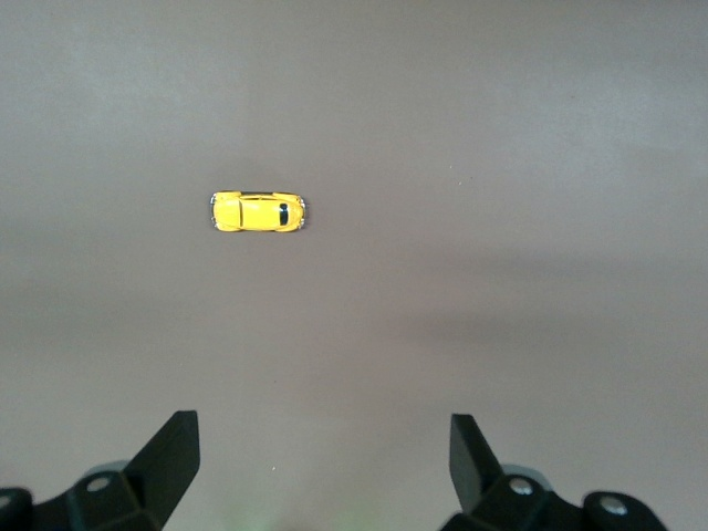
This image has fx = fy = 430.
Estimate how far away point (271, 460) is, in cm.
61.3
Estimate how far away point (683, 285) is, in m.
0.568
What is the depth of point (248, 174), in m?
0.519
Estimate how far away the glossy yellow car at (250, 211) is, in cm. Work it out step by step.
Real span ≈ 11.0 cm
Endpoints: (211, 211), (305, 211)
Span in pixels = 305 − 211 = 94 px
Distance = focal length × real span ÷ span in pixels = 430 × 11.0 ÷ 94 = 50.3 cm
